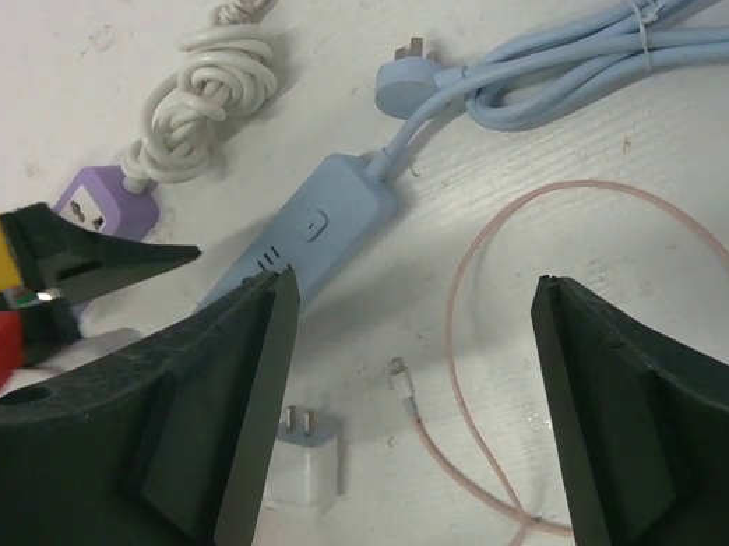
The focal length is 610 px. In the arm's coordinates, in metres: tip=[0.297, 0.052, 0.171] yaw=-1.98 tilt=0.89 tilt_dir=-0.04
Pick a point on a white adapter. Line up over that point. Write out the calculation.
White adapter: at (305, 461)
Where the gripper would land: (554, 226)
Error right in the image ≈ -0.132 m
Error up in the image ≈ -0.136 m
Image right, in the arm's axes = (cos(yaw), sin(yaw)) = (cos(-1.98), sin(-1.98)) = (-0.398, -0.917)
Image up, in the arm's axes = (-sin(yaw), cos(yaw)) = (0.917, -0.398)
Move = error right · image right + error up · image up = -0.132 · (-0.398, -0.917) + (-0.136) · (0.917, -0.398) = (-0.072, 0.175) m
Goal = tip + move = (0.297, 0.052) + (-0.072, 0.175) = (0.225, 0.227) m
Distance to move = √((-0.072)² + 0.175²) = 0.189 m
Already lined up (within 0.02 m)? 0.189 ≥ 0.02, so no
